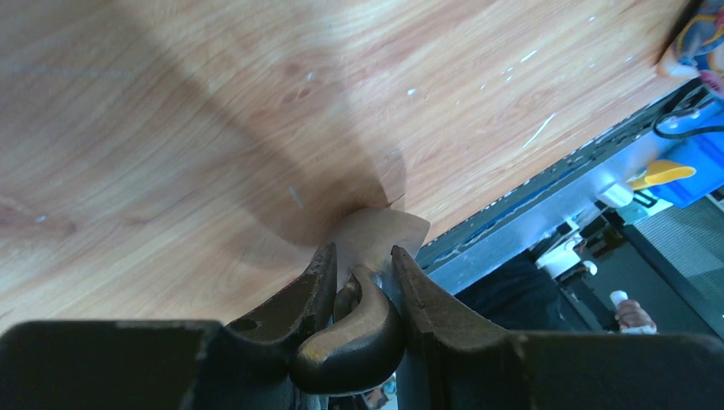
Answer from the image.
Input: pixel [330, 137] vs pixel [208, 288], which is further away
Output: pixel [208, 288]
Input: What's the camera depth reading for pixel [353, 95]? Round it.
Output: about 5 inches
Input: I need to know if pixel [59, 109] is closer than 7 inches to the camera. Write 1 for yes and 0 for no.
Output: 1
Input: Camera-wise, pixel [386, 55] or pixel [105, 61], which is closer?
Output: pixel [105, 61]
